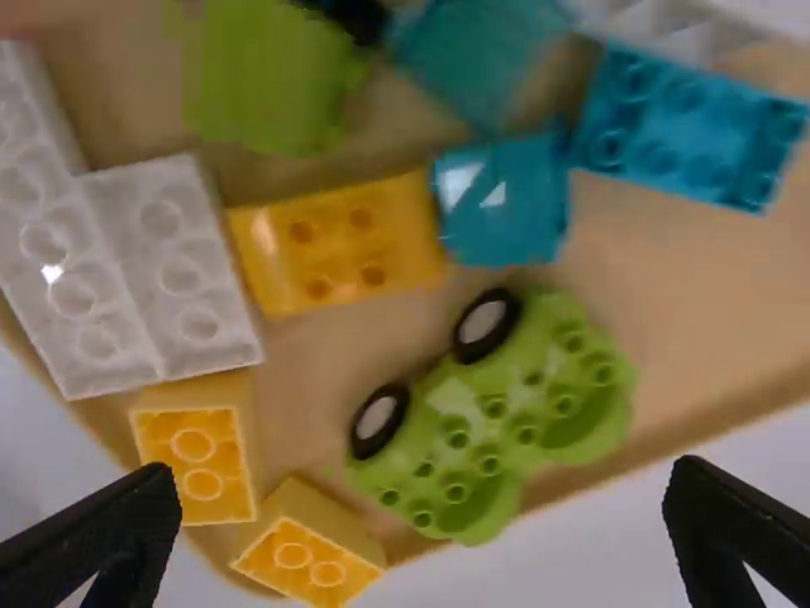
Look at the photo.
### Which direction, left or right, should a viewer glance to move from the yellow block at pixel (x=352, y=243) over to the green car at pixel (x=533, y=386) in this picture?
right

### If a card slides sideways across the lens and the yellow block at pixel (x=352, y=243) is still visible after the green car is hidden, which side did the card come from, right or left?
right

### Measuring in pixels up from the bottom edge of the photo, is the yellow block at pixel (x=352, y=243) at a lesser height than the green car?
no

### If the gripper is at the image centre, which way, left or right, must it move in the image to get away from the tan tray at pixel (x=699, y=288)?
left

